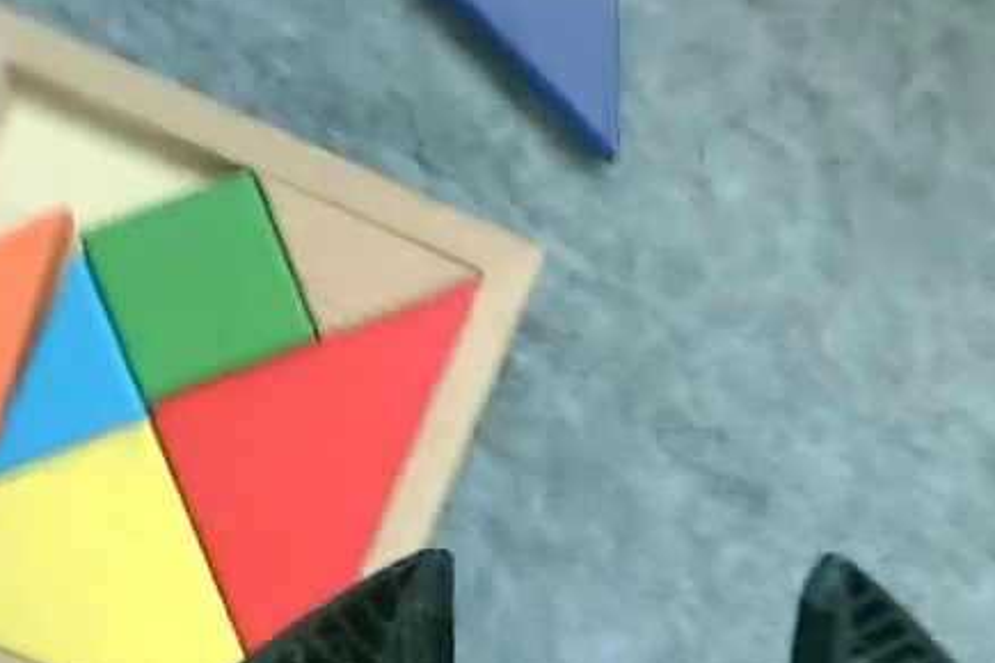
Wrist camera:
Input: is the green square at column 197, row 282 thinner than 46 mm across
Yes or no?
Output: Yes
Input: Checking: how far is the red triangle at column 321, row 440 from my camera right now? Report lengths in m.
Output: About 0.200 m
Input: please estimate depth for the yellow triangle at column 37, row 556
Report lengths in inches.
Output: About 7.6 in
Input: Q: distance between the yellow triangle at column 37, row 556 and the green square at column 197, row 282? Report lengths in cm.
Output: About 5.9 cm
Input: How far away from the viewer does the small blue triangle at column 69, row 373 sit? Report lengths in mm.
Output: About 196 mm
